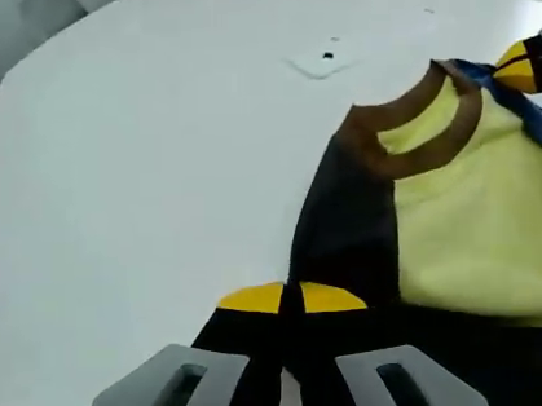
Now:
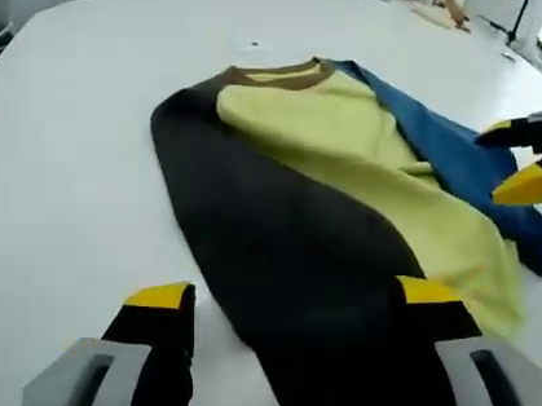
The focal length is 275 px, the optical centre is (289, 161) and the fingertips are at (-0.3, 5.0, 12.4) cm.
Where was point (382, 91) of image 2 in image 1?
[523, 111]
